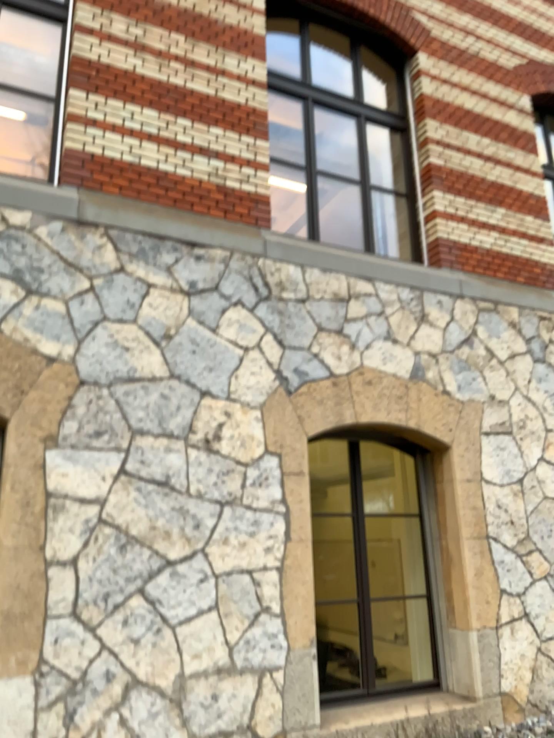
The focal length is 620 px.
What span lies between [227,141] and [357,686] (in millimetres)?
4294

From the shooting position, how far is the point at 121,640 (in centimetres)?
349

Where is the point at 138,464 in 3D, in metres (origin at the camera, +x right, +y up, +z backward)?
(-0.84, -0.63, -3.79)

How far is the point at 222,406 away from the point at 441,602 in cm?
239

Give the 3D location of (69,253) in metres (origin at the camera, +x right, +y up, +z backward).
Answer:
(-1.32, 0.69, -3.94)

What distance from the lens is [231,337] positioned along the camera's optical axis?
4.32 metres

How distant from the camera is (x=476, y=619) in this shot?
4570mm

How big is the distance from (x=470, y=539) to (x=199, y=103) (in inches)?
157

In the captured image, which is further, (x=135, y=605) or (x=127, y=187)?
(x=127, y=187)

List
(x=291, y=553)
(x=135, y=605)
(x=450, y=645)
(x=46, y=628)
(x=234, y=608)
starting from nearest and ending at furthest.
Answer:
(x=46, y=628) → (x=135, y=605) → (x=234, y=608) → (x=291, y=553) → (x=450, y=645)

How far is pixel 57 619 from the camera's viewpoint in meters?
3.37

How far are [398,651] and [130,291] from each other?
339 centimetres

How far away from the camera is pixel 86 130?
14.6 feet

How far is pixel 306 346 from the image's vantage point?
4.59m

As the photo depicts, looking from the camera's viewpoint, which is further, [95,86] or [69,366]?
[95,86]

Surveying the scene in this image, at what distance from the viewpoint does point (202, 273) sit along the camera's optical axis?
171 inches

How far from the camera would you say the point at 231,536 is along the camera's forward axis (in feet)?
12.9

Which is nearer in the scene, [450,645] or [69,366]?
[69,366]

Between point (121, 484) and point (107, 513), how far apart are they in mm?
186

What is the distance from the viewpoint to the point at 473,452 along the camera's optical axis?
495cm

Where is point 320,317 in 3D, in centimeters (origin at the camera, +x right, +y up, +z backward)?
(34, 34, -472)

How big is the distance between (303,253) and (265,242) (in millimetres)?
326

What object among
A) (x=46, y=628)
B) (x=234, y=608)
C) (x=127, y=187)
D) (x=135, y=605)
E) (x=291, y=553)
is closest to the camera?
(x=46, y=628)
